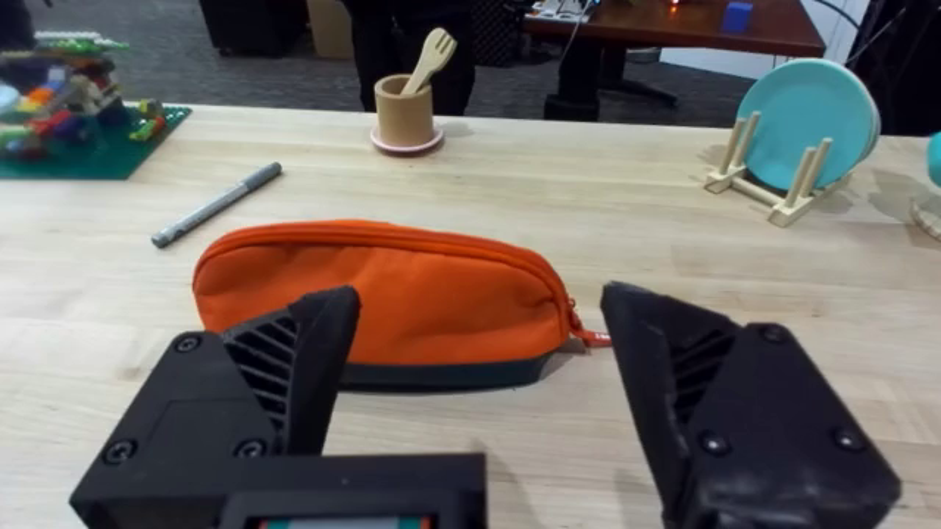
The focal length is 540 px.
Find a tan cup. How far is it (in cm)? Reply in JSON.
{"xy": [403, 110], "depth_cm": 54.7}
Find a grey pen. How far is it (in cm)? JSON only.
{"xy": [269, 171], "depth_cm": 53.0}
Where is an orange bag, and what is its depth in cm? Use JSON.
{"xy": [468, 316], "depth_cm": 31.5}
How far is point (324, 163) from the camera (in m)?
0.558
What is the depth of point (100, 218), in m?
0.483
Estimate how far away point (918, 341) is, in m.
0.379
